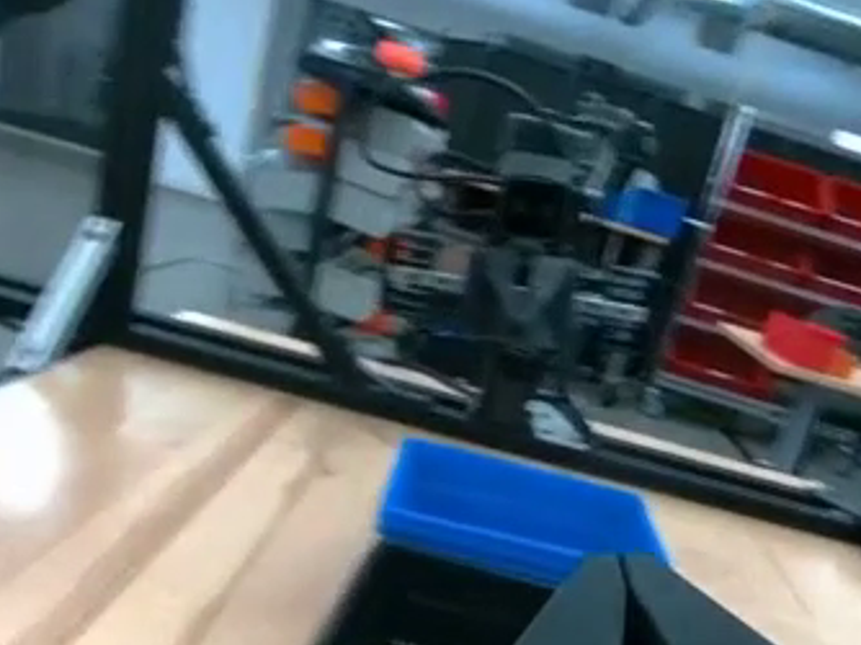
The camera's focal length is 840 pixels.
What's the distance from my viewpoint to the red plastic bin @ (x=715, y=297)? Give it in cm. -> 392.5
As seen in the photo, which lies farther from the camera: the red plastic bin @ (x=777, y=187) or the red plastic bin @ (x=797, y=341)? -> red plastic bin @ (x=777, y=187)
